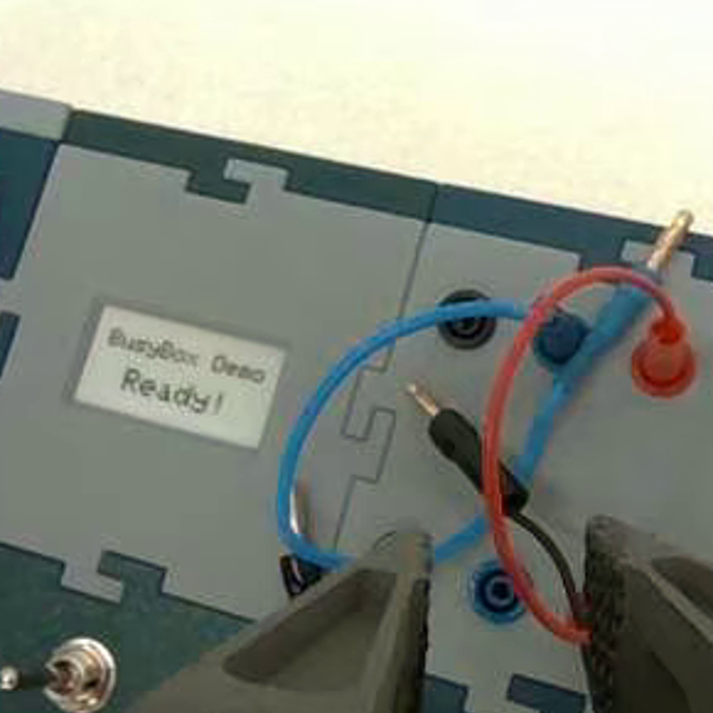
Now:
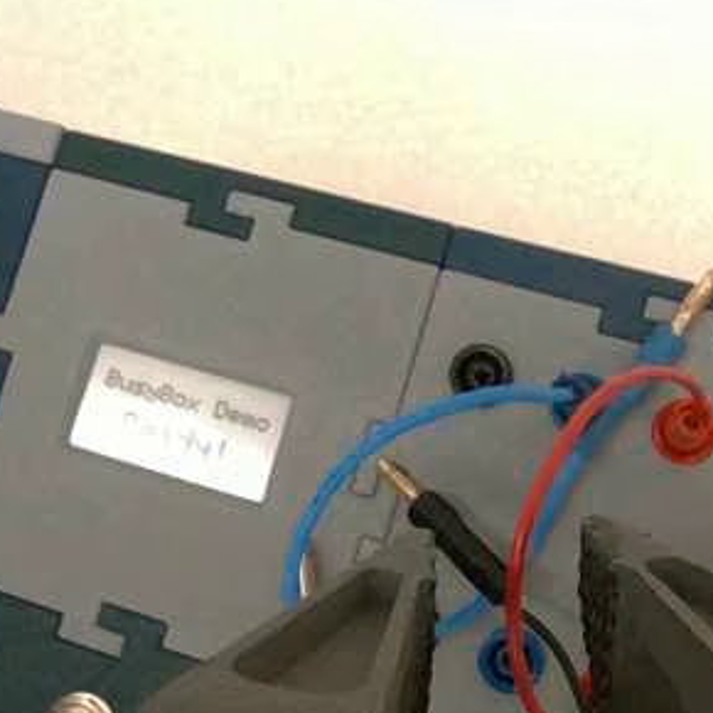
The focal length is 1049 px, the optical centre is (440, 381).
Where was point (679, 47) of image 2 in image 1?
[656, 42]
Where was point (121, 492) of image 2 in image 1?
[123, 444]
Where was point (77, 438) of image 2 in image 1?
[81, 395]
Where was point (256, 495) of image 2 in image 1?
[252, 441]
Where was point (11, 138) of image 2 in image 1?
[22, 118]
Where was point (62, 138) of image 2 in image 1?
[70, 117]
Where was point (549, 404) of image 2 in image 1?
[532, 340]
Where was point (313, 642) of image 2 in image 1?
on the gripper
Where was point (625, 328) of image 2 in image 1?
[604, 271]
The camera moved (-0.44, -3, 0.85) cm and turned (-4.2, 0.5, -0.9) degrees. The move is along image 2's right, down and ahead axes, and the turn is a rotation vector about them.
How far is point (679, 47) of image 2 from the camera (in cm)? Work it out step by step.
In image 1: (656, 42)
Lens distortion: small
Without the rotation = (656, 42) rotated by (4.2, -0.5, 0.9) degrees = (658, -41)
Parallax in y = -41 - 47 = -88 px
Pixels from centre = -41 - 381 = -422 px
Depth = (focal length * move down - pixels from centre * move ahead) / parallax = (1049 * (-3) - (-422) * 0.85) / (-88) = (-3147 - (-358.7)) / (-88) = -2788.3 / (-88) = 31.7 cm
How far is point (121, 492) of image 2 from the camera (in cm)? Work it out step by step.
In image 1: (123, 444)
Lens distortion: small
Without the rotation = (123, 444) rotated by (4.2, -0.5, 0.9) degrees = (113, 362)
Parallax in y = 362 - 492 = -130 px
Pixels from centre = 362 - 381 = -19 px
Depth = (focal length * move down - pixels from centre * move ahead) / parallax = (1049 * (-3) - (-19) * 0.85) / (-130) = (-3147 - (-16.15)) / (-130) = -3130.85 / (-130) = 24.1 cm
